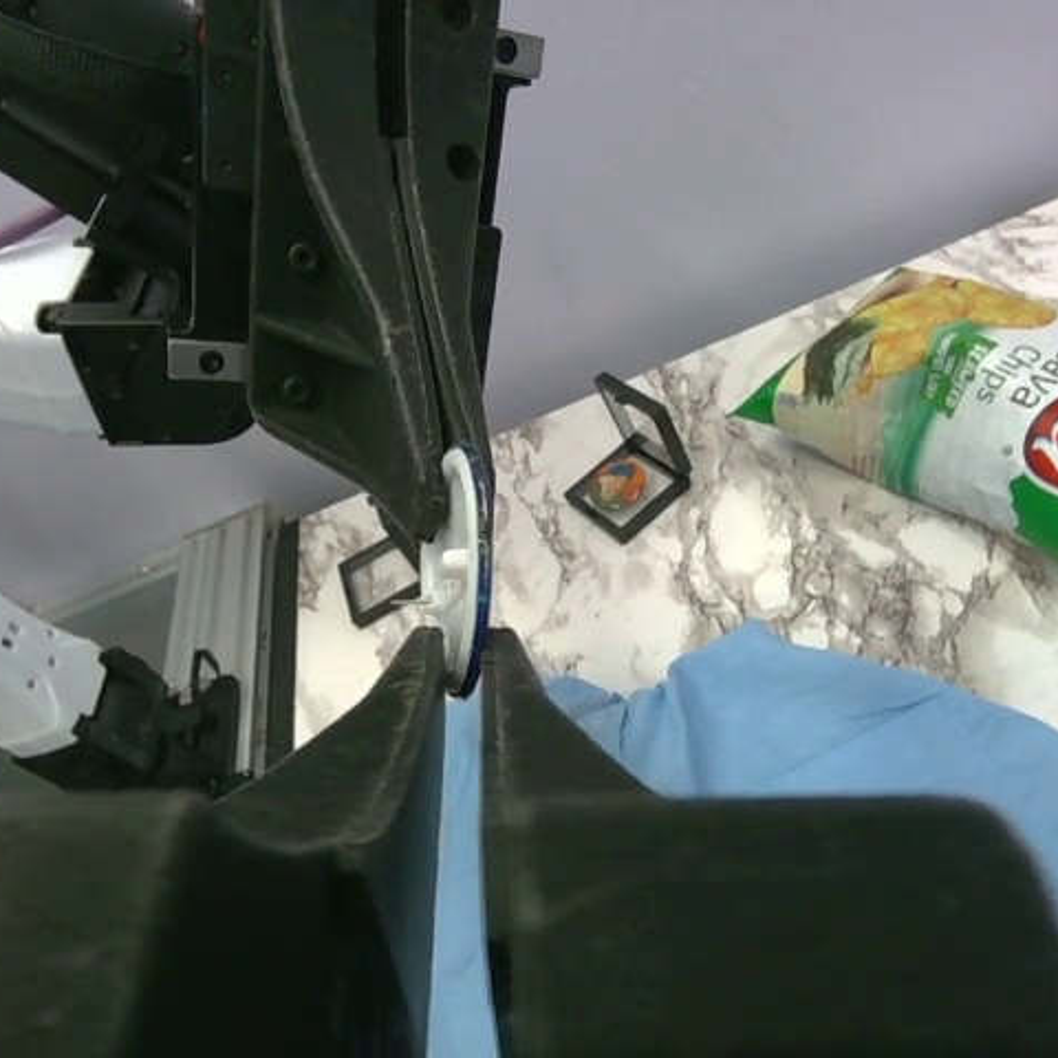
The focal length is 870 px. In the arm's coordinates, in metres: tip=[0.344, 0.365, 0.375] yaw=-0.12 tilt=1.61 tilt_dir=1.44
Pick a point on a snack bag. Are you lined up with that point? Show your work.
Snack bag: at (984, 406)
Going straight down, the gripper lands at: (466, 648)
Error right in the picture ≈ 0.192 m
Error up in the picture ≈ 0.281 m
Picture right, in the arm's axes = (cos(yaw), sin(yaw)) = (cos(-0.12), sin(-0.12)) = (0.993, -0.120)
Picture up, in the arm's axes = (-sin(yaw), cos(yaw)) = (0.120, 0.993)
Move = error right × picture right + error up × picture up = 0.192 × (0.993, -0.120) + 0.281 × (0.120, 0.993) = (0.224, 0.256) m
New position = tip + move = (0.344, 0.365) + (0.224, 0.256) = (0.568, 0.621) m
Length of the move = √(0.224² + 0.256²) = 0.340 m
Lined up (within 0.02 m)? 0.340 ≥ 0.02, so no
